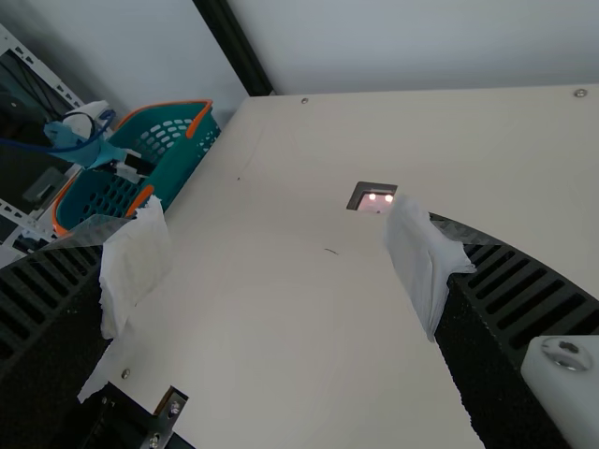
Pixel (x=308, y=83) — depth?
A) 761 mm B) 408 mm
A)
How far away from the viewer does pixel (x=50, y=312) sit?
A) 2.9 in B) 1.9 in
A)
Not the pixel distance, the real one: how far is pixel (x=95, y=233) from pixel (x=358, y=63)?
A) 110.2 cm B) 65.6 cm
B)
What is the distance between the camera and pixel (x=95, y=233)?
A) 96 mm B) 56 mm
A)
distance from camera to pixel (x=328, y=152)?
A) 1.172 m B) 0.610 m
B)
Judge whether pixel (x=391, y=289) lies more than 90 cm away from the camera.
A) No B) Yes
A)
